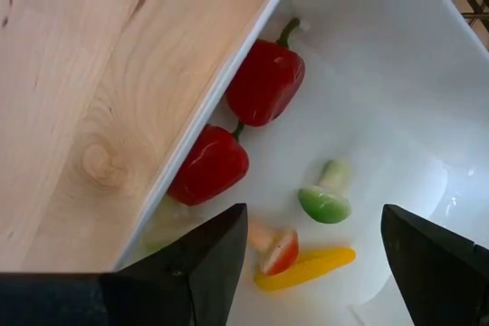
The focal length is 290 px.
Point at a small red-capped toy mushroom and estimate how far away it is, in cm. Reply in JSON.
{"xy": [274, 243], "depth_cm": 17.0}
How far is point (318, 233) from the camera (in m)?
0.185
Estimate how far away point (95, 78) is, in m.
0.118
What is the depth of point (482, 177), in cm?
18.7
